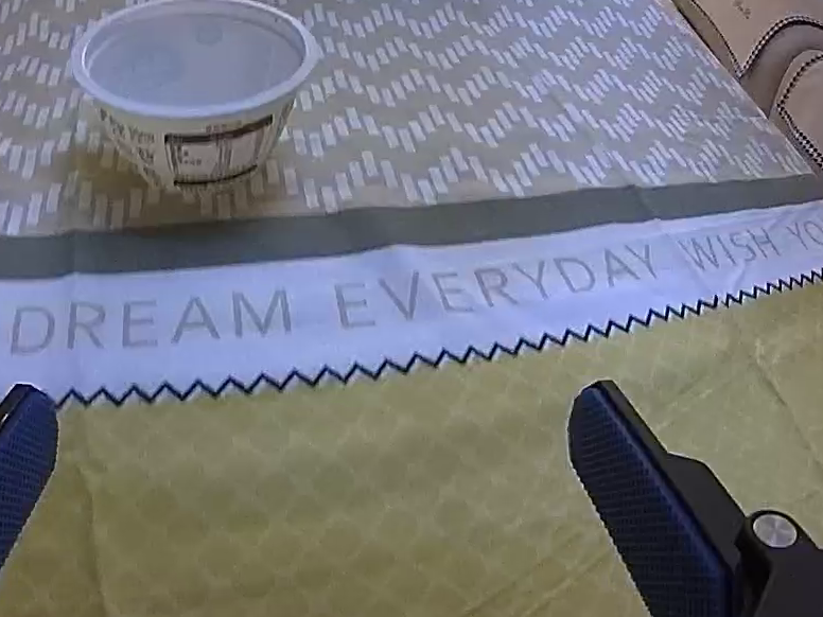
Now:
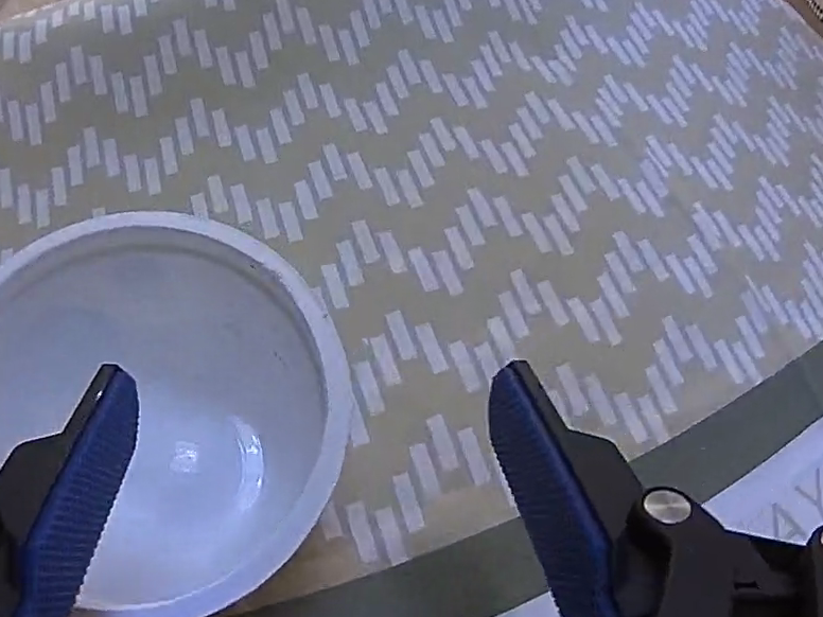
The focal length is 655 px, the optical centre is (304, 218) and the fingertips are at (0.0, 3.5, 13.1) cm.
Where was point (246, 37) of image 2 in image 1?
out of view
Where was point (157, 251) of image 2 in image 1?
[227, 20]
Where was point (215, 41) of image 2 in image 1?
out of view
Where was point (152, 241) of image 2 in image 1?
[228, 12]
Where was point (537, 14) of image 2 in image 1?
out of view
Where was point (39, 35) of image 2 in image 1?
out of view
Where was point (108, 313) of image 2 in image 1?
[182, 55]
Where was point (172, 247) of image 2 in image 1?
[237, 18]
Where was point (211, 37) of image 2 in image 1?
out of view
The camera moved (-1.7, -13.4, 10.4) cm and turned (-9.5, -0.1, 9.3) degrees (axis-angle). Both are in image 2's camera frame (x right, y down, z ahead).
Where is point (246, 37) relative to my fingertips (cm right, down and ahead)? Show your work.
In image 1: out of view, so can't triangulate
Depth by eye: about 25.0 cm
Right of the camera: about -2.3 cm
Down from the camera: about -7.1 cm
Offset = (right, down, depth) - fingertips = (-2.3, -7.1, 25.0) - (0.0, 3.5, 13.1) = (-2.3, -10.6, 11.9) cm
Between the fingers? no
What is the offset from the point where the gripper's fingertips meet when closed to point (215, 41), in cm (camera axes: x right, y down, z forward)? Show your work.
In image 1: out of view, so can't triangulate
Depth by eye: about 24.8 cm
Right of the camera: about -3.5 cm
Down from the camera: about -6.9 cm
Offset = (right, down, depth) - fingertips = (-3.5, -6.9, 24.8) - (0.0, 3.5, 13.1) = (-3.5, -10.4, 11.7) cm
Between the fingers? no
